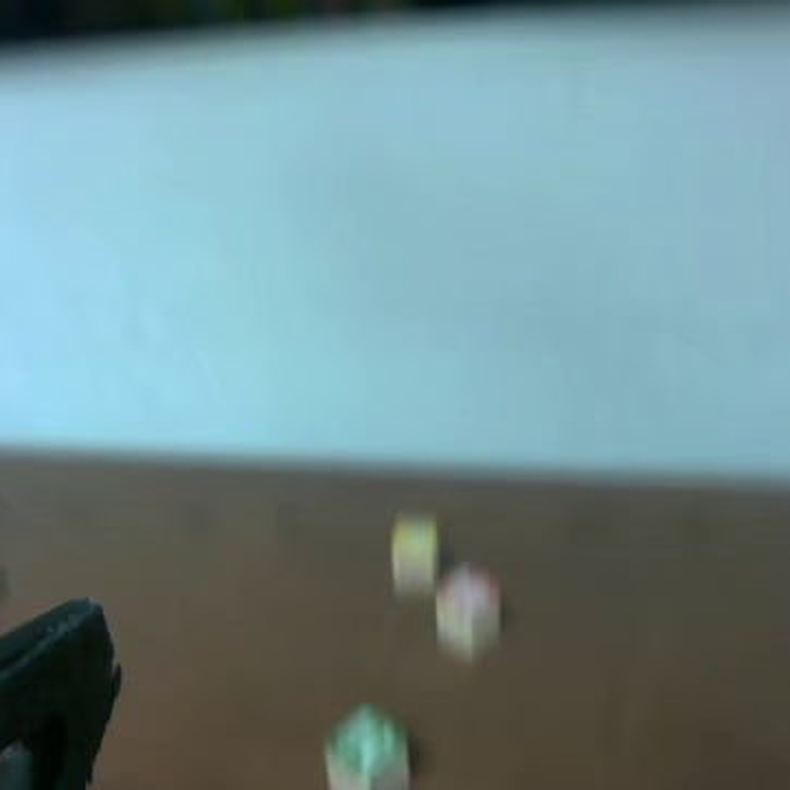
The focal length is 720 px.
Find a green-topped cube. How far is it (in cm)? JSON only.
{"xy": [363, 736], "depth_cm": 35.7}
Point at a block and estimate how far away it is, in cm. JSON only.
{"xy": [466, 600], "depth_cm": 44.8}
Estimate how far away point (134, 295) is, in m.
0.687
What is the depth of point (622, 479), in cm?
63.9
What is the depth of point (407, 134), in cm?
58.6
